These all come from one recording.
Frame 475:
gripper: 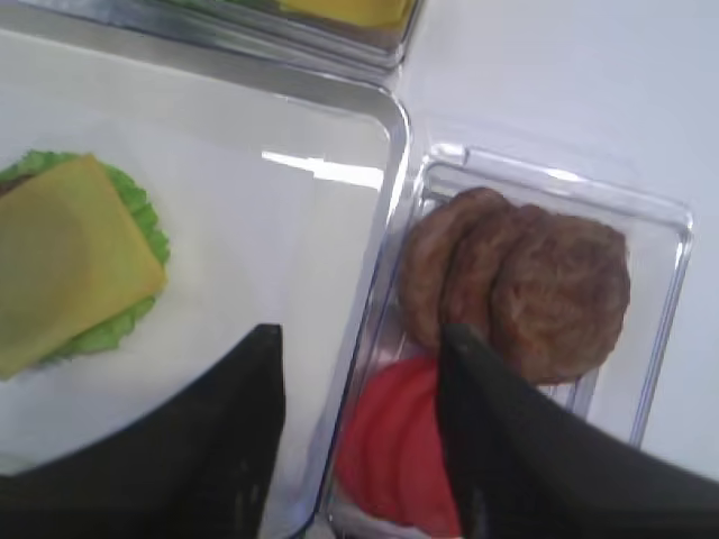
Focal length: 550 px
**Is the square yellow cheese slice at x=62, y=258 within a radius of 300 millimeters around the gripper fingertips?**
yes

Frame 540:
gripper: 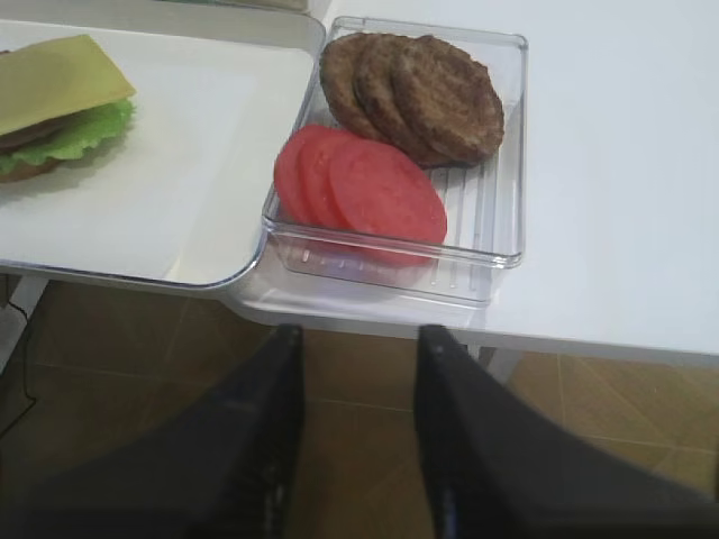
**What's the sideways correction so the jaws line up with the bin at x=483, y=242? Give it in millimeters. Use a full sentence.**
To line the gripper up with the bin at x=483, y=242, it needs to move 75 millimeters right.

